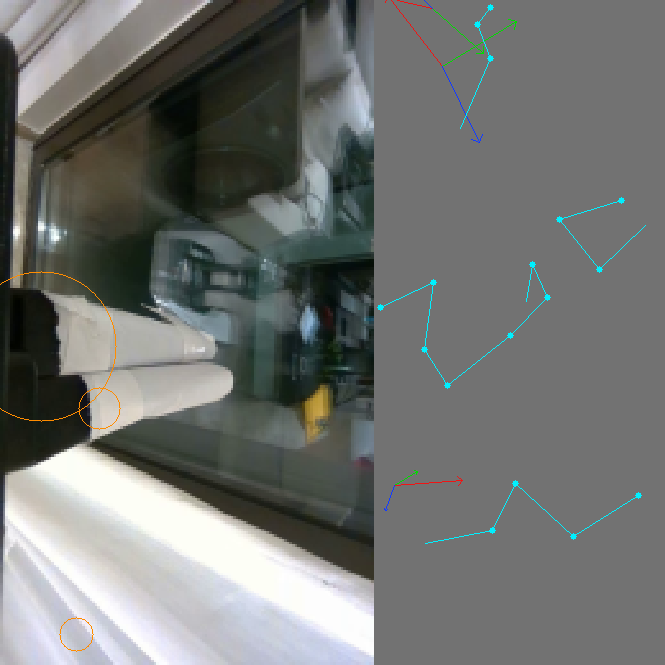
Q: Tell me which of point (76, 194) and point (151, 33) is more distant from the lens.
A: point (76, 194)
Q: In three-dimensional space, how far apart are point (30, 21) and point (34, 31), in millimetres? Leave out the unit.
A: 25
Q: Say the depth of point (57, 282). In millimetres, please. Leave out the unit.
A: 1184
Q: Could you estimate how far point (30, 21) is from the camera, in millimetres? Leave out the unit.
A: 980
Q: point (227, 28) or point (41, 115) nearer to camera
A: point (227, 28)
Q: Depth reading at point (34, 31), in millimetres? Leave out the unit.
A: 1005
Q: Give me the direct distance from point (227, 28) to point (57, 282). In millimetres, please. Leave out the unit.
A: 865
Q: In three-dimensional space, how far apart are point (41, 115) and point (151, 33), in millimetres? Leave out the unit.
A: 538
